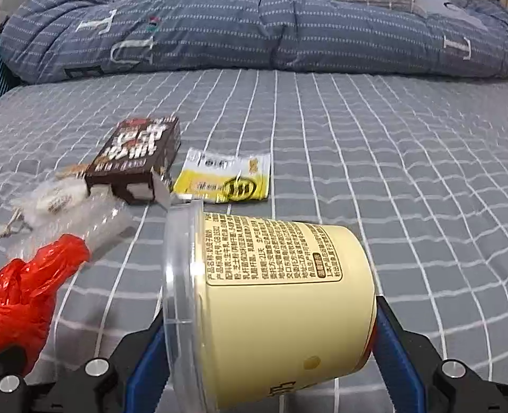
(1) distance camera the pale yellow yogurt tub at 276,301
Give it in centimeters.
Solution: 9.2 cm.
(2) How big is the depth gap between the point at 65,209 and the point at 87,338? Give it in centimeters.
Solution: 10.0 cm.
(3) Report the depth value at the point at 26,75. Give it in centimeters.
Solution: 91.6 cm.
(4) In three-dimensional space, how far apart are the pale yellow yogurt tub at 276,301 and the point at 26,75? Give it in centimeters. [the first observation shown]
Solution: 128.9 cm.
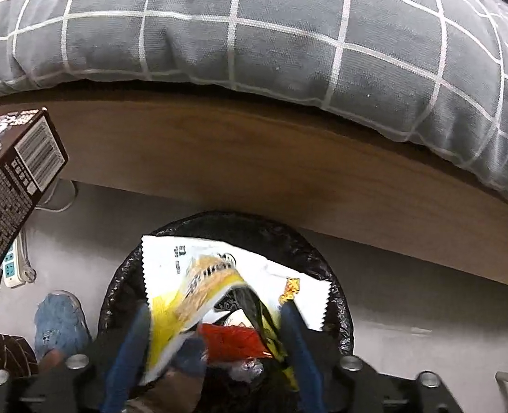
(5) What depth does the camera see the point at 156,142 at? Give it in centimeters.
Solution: 22.6 cm.
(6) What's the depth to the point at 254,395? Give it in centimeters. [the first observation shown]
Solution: 9.4 cm.
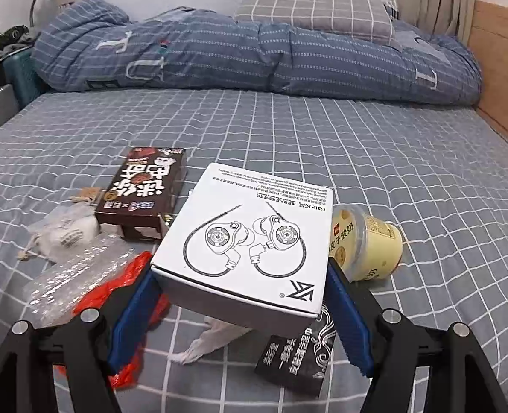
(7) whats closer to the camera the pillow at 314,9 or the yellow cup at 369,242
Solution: The yellow cup.
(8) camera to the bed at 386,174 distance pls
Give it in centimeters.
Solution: 44.4 cm.
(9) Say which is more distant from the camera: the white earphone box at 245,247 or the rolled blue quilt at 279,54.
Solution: The rolled blue quilt.
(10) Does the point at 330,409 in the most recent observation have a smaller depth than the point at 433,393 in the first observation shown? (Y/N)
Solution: N.
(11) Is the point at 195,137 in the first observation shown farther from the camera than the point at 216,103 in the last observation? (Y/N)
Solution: N.
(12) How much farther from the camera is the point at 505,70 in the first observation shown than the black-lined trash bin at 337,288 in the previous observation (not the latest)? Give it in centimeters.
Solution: 55.3 cm.
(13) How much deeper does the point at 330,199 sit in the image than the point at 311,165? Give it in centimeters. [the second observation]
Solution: 3.6 cm.
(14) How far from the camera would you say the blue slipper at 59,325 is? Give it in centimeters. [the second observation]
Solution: 42.0 cm.
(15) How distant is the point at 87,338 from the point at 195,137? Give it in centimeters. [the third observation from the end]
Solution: 35.4 cm.
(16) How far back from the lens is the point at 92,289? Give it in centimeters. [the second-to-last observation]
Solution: 50.8 cm.
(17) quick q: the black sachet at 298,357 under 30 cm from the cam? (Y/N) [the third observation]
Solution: Y.
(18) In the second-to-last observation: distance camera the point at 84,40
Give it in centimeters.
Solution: 11.3 cm.
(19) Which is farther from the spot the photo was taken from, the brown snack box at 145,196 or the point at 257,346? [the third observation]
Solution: The brown snack box at 145,196.
